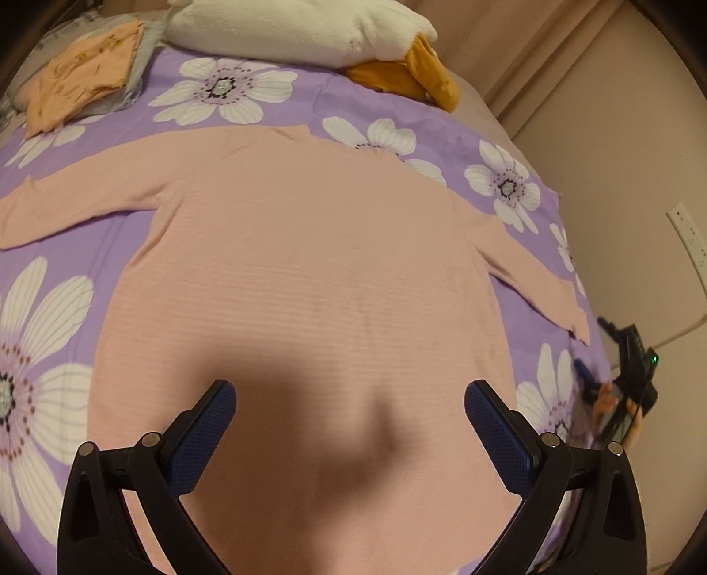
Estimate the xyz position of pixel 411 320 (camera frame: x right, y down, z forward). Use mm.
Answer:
(52, 16, 237)

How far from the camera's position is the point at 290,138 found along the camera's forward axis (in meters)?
0.30

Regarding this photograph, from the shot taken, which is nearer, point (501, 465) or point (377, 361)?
point (501, 465)

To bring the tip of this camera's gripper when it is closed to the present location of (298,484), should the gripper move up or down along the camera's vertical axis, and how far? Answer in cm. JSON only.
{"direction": "down", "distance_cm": 8.1}

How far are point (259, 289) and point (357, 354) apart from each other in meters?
0.09

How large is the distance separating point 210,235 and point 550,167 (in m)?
1.40

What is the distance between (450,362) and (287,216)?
201 millimetres

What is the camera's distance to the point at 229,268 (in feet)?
0.64

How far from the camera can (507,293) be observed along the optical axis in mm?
329

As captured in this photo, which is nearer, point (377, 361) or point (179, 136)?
point (377, 361)

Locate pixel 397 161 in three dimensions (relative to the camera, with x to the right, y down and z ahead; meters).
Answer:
(0.070, -0.216, 0.372)

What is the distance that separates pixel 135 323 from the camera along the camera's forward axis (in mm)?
145

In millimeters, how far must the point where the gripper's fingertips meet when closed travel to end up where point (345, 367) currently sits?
65

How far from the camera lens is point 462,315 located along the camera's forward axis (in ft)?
0.86

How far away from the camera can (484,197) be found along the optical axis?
450 mm

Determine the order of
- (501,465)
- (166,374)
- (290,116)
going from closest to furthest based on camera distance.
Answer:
(501,465) < (166,374) < (290,116)

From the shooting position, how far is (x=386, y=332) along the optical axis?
0.22 metres

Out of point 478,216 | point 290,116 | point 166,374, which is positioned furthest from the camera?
point 478,216

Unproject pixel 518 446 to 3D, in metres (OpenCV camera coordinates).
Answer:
(0.050, 0.043, 0.062)

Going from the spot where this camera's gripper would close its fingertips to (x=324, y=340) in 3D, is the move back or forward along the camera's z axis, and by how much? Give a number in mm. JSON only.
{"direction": "forward", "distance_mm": 67}

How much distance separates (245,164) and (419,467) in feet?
1.10

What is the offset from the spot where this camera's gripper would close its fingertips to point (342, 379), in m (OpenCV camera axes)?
(-0.007, 0.020, 0.059)

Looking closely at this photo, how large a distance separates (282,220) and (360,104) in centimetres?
30.3

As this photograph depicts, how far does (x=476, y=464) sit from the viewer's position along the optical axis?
19.3 cm

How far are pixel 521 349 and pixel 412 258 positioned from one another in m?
0.18

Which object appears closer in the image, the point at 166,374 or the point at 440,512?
the point at 166,374

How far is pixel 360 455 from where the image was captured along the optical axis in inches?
6.59
